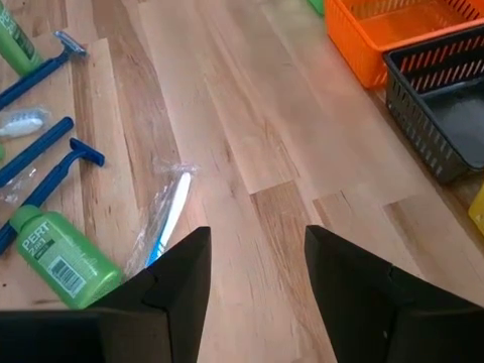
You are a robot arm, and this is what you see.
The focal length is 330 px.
<question>Would shifting the gripper to the right, as the camera sees it, shrink its sideways misalignment with the green bottle at [9, 43]?</question>
<answer>No</answer>
<question>Sweeping left in the camera image, does the gripper travel toward or away from the green bottle at [9, 43]?</question>
<answer>Toward</answer>
<question>If the orange bin at [374, 26] swapped spots with whatever lies at the centre of the frame, would the centre item head right or left?</question>
<answer>Right</answer>
